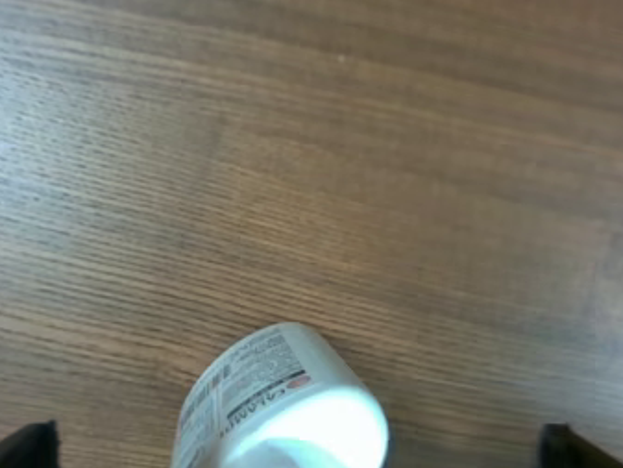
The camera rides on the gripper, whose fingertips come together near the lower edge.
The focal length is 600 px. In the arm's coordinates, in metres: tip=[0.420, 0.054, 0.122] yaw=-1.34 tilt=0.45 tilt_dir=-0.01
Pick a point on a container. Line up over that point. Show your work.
Container: at (281, 426)
Spot straight below the gripper: (266, 356)
Gap right in the image ~ 0.002 m
Gap up in the image ~ -0.009 m
Image right, in the arm's axes = (cos(yaw), sin(yaw)) = (cos(-1.34), sin(-1.34)) = (0.229, -0.973)
Image up, in the arm's axes = (-sin(yaw), cos(yaw)) = (0.973, 0.229)
Move = gap right * image right + gap up * image up = 0.002 * (0.229, -0.973) + (-0.009) * (0.973, 0.229) = (-0.008, -0.004) m
New position = tip + move = (0.420, 0.054) + (-0.008, -0.004) = (0.412, 0.050) m
Distance to move = sqrt((-0.008)**2 + (-0.004)**2) = 0.009 m
Lined up to begin with (within 0.02 m)? 0.009 < 0.02, so yes
